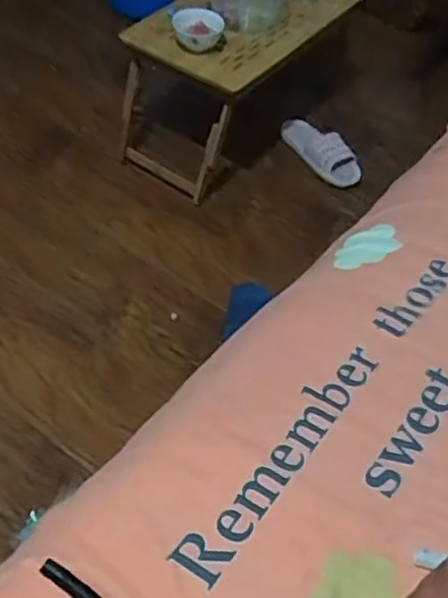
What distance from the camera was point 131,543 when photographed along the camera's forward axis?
53.1 centimetres

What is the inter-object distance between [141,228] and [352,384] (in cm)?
91.1

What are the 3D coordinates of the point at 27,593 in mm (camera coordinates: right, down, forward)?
(-144, 216, 501)

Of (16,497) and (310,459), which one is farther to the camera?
(16,497)

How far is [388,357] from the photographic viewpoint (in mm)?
665

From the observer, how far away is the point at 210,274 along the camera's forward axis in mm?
1389

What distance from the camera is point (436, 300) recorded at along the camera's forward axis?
71.7cm

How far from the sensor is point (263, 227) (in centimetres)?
151.3

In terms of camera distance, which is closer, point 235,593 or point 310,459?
point 235,593

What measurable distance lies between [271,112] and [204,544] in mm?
1277

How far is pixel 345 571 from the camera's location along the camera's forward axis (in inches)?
20.71

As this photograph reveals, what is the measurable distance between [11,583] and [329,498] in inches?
10.11

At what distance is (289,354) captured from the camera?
67.6cm

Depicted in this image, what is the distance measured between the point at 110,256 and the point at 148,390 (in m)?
0.345

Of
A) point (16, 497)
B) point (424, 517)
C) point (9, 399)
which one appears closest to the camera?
point (424, 517)

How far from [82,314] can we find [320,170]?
0.678 meters

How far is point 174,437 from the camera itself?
615mm

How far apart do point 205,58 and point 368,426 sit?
98.9 centimetres

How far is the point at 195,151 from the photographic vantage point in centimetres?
168.7

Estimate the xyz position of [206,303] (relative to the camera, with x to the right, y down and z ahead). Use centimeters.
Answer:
(-3.3, 0.9, 132.9)

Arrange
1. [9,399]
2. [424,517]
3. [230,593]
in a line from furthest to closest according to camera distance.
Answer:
[9,399]
[424,517]
[230,593]

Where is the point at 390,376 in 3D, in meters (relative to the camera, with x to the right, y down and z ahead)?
(0.159, 0.074, 0.651)

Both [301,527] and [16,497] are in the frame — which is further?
[16,497]
